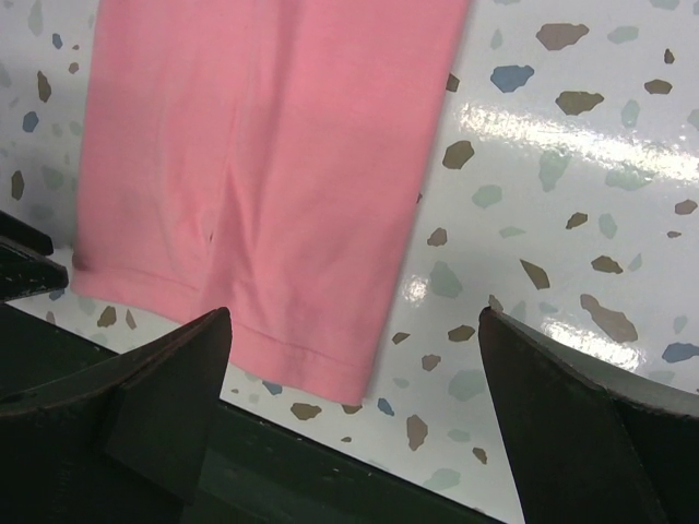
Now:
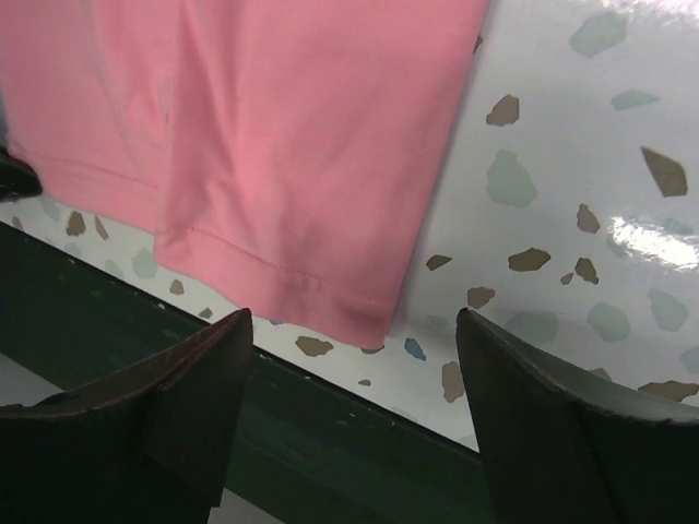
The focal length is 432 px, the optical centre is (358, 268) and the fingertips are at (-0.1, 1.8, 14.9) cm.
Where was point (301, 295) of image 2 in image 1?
[300, 364]
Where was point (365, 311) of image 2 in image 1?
[348, 375]
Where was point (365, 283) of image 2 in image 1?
[348, 353]
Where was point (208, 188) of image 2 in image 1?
[233, 286]
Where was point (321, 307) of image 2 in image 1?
[315, 373]
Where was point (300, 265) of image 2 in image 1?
[300, 342]
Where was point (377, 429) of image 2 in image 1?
[356, 481]
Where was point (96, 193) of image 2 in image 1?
[138, 291]
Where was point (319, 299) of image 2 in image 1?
[313, 367]
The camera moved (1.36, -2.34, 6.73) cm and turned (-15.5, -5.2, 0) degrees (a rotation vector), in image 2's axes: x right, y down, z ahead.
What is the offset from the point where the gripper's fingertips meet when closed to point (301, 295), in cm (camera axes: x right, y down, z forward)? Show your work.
Match in image 1: (300, 364)
Lens distortion: small
Without the rotation = (300, 364) rotated by (15.5, 5.2, 0) degrees = (341, 245)
Parallax in y = 245 − 295 = -50 px
Pixels from centre = 245 − 268 = -23 px
Depth = (focal length × move down − pixels from centre × move ahead) ÷ parallax = (432 × (-2.34) − (-23) × 6.73) ÷ (-50) = (-1010.88 − (-154.79)) ÷ (-50) = -856.09 ÷ (-50) = 17.1 cm
Right of the camera = (x − centre x) × depth ÷ focal length = (301 − 358) × 17.1 ÷ 432 = -2.3 cm
Down from the camera = (y − centre y) × depth ÷ focal length = (295 − 268) × 17.1 ÷ 432 = 1.1 cm
From the fingertips = (right, down, depth) − fingertips = (-2.3, 1.1, 17.1) − (-0.1, 1.8, 14.9) = (-2.2, -0.7, 2.2) cm
Between the fingers? no
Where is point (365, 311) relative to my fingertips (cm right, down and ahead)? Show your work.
Match in image 1: (348, 375)
Lens distortion: small
Without the rotation = (348, 375) rotated by (15.5, 5.2, 0) degrees = (387, 256)
Parallax in y = 256 − 311 = -55 px
Pixels from centre = 256 − 268 = -12 px
Depth = (focal length × move down − pixels from centre × move ahead) ÷ parallax = (432 × (-2.34) − (-12) × 6.73) ÷ (-55) = (-1010.88 − (-80.76)) ÷ (-55) = -930.12 ÷ (-55) = 16.9 cm
Right of the camera = (x − centre x) × depth ÷ focal length = (365 − 358) × 16.9 ÷ 432 = 0.3 cm
Down from the camera = (y − centre y) × depth ÷ focal length = (311 − 268) × 16.9 ÷ 432 = 1.7 cm
From the fingertips = (right, down, depth) − fingertips = (0.3, 1.7, 16.9) − (-0.1, 1.8, 14.9) = (0.4, -0.1, 2.0) cm
Between the fingers? maybe
